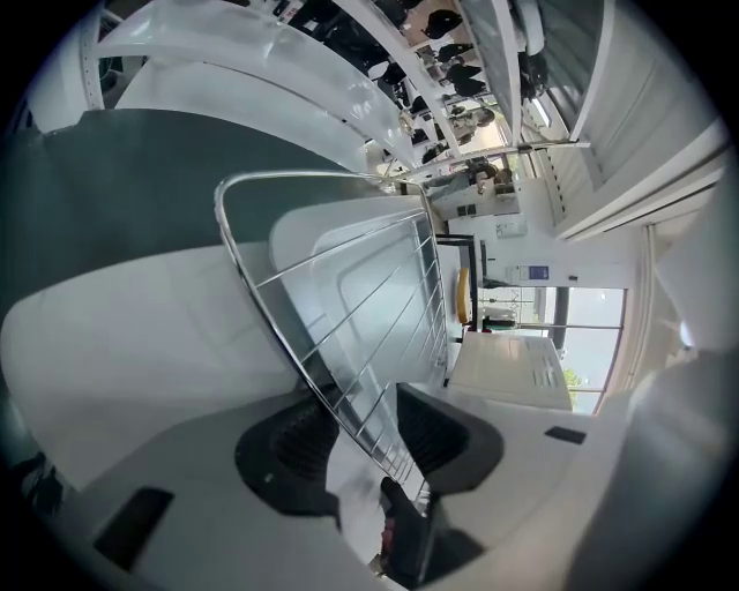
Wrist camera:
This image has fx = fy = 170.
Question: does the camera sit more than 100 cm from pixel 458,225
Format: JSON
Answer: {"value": true}

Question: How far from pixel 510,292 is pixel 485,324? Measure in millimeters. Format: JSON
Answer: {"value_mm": 899}

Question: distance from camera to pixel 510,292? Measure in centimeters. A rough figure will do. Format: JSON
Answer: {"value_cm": 314}

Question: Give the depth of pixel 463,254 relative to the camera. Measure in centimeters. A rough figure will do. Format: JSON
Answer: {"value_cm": 135}

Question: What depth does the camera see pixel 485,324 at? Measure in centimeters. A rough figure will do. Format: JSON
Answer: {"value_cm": 339}

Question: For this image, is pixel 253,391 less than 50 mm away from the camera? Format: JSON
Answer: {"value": false}

